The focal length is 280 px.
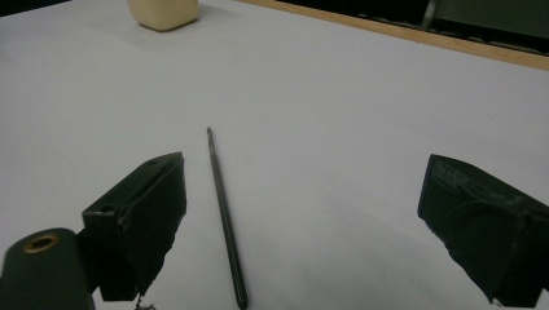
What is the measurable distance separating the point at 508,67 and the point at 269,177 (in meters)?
0.306

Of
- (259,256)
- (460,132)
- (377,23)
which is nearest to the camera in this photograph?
(259,256)

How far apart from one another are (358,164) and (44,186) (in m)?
0.233

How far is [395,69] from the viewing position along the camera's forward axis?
12.44 inches

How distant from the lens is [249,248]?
167mm

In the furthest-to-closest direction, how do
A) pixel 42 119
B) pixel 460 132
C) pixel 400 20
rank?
pixel 400 20, pixel 42 119, pixel 460 132

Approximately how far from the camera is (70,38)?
40.4 centimetres

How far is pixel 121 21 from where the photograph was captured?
44.8cm

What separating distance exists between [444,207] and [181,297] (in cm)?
13.4

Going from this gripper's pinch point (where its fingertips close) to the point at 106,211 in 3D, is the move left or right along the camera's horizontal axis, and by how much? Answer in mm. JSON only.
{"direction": "left", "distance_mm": 46}

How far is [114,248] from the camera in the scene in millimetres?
63

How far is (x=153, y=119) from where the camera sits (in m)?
0.259

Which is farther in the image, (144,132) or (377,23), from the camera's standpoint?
(377,23)

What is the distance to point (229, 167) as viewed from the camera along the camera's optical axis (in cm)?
21.5

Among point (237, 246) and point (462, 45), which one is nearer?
point (237, 246)

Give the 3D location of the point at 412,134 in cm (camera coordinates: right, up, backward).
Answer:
(11.6, 1.7, -23.6)

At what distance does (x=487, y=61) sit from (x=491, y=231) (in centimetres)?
34.6

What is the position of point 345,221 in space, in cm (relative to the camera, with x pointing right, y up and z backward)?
(4.5, -4.2, -17.8)

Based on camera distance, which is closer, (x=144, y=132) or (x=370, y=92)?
(x=144, y=132)

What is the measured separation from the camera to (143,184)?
2.81 inches

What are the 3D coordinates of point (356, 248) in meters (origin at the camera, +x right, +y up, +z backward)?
(0.049, -0.055, -0.165)

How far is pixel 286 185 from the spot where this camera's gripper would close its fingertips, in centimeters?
8.9

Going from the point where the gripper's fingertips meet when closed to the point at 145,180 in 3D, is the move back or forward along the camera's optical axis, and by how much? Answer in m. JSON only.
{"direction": "back", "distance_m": 0.039}

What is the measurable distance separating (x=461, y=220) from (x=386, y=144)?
0.160 m

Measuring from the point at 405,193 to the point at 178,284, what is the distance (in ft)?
0.508

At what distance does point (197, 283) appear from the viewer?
15.3 cm

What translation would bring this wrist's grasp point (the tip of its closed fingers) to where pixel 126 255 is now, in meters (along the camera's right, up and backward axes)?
(-0.042, -0.016, 0.049)
